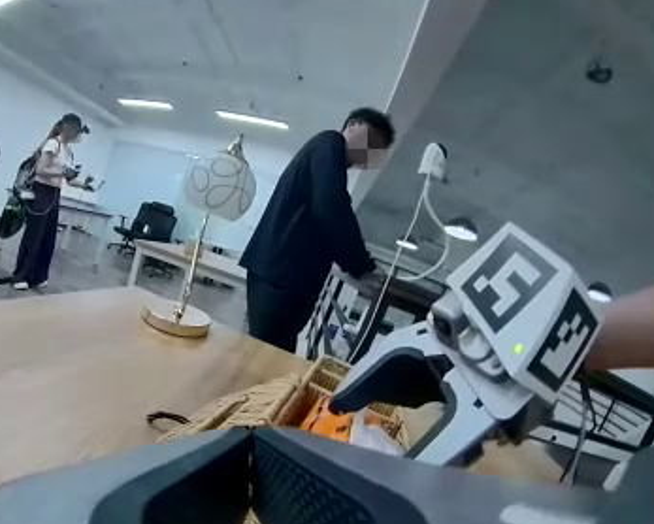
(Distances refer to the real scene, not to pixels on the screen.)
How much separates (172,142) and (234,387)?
612.8 centimetres

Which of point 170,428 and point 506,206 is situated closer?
point 170,428

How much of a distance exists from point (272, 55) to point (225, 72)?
1023 millimetres

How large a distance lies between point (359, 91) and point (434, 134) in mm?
1271

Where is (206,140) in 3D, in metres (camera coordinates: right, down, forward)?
(-2.274, -2.481, 5.120)

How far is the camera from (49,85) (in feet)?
9.909

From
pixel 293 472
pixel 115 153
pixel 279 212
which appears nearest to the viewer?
pixel 293 472

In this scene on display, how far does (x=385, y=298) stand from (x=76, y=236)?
5.160m

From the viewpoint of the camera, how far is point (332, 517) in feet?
0.190

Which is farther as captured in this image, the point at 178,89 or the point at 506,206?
the point at 506,206

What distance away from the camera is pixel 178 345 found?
0.447 meters

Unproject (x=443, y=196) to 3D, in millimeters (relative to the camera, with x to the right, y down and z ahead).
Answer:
(2374, -1310, 5813)

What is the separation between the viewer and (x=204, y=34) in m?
3.240

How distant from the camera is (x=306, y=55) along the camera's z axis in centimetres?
355.9

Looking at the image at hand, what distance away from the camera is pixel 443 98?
3400mm

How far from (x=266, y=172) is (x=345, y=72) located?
2.369 m

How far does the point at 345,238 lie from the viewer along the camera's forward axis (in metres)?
1.074

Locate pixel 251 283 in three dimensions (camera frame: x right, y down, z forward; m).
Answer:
(-0.300, 0.086, 1.115)

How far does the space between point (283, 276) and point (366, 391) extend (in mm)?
864

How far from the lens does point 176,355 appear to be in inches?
16.17

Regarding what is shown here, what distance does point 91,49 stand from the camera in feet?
10.679

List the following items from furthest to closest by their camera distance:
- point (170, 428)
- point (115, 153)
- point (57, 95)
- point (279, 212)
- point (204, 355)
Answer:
point (115, 153), point (57, 95), point (279, 212), point (204, 355), point (170, 428)

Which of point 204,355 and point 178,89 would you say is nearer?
point 204,355
